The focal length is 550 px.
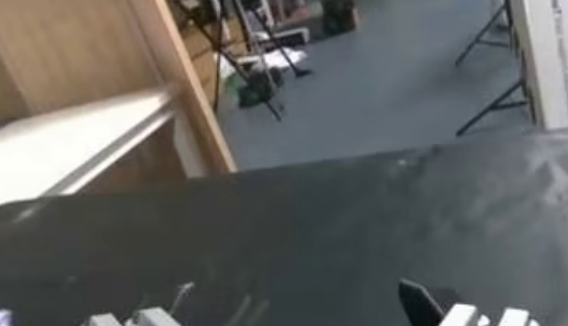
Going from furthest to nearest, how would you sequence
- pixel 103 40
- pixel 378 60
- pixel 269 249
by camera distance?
pixel 378 60
pixel 103 40
pixel 269 249

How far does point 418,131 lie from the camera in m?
2.590

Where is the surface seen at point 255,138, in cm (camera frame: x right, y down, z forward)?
(-17.0, -14.8, 326.0)

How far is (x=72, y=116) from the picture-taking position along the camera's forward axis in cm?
139.5

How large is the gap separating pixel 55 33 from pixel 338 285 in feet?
5.022

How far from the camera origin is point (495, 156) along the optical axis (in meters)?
0.490

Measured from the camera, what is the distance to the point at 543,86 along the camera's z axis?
1139 mm

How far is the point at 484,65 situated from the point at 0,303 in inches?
118.17

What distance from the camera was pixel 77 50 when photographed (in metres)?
1.659

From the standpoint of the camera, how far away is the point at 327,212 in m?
0.499

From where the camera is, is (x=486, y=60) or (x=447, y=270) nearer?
(x=447, y=270)

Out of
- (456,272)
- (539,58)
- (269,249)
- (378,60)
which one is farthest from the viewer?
(378,60)

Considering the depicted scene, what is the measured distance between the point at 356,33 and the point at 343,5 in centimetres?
43.0

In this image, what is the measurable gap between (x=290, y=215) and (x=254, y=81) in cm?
359.7

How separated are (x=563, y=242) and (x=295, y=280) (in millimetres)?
191

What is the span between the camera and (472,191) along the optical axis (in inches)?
17.83

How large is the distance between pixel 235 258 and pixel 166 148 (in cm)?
93.8

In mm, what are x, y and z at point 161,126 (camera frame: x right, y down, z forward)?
(-302, -89, 1337)

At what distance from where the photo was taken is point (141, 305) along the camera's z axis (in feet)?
1.500

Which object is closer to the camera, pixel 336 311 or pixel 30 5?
pixel 336 311

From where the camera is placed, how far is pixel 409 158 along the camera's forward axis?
0.540 metres

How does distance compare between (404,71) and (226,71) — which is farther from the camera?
(226,71)

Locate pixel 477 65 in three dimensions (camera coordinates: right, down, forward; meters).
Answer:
(1.108, -0.558, 3.138)
